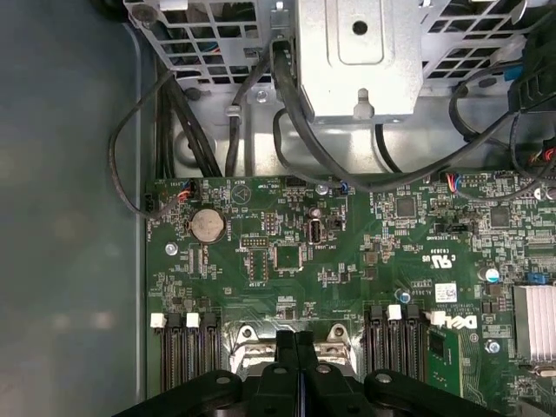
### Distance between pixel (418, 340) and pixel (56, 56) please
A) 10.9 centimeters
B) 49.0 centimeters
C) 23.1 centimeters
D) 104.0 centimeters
C

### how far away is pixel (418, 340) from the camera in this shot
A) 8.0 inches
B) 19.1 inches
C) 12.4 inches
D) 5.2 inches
A

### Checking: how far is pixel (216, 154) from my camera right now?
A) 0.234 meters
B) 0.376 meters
A

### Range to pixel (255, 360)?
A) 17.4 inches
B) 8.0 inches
B

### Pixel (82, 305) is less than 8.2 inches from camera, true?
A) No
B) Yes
B

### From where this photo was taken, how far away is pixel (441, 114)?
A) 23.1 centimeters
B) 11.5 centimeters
A

